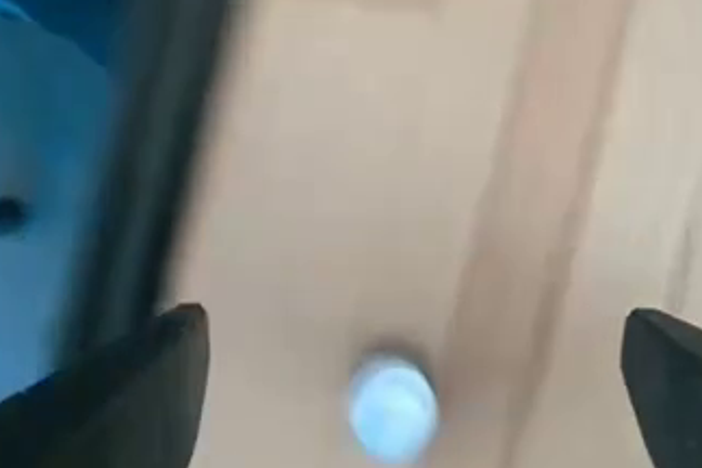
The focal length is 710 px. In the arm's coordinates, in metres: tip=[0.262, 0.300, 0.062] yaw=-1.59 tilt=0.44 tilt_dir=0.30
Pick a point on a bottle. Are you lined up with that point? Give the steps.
Bottle: at (393, 406)
Spot straight below the gripper: (428, 311)
Offset right in the picture ≈ -0.009 m
Offset up in the picture ≈ -0.021 m
Picture right, in the arm's axes = (cos(yaw), sin(yaw)) = (cos(-1.59), sin(-1.59)) = (-0.019, -1.000)
Picture up, in the arm's axes = (-sin(yaw), cos(yaw)) = (1.000, -0.019)
Move = offset right · picture right + offset up · picture up = -0.009 · (-0.019, -1.000) + (-0.021) · (1.000, -0.019) = (-0.021, 0.009) m
Goal = tip + move = (0.262, 0.300) + (-0.021, 0.009) = (0.241, 0.309) m
Distance to move = √((-0.021)² + 0.009²) = 0.023 m
Lined up (within 0.02 m)? 0.023 ≥ 0.02, so no
